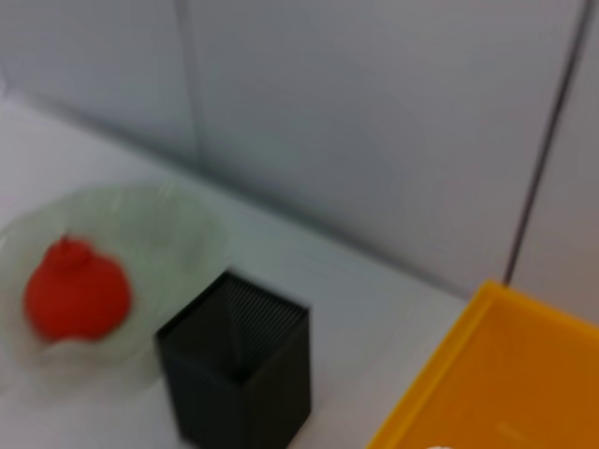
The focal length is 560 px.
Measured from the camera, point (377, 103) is 20.5 inches away.
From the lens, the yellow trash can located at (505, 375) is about 17.5 inches away.
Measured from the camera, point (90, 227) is 22.7 inches away.
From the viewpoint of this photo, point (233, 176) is 27.0 inches away.
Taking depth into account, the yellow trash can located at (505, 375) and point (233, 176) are 15.2 inches apart.
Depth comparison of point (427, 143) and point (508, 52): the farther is point (427, 143).
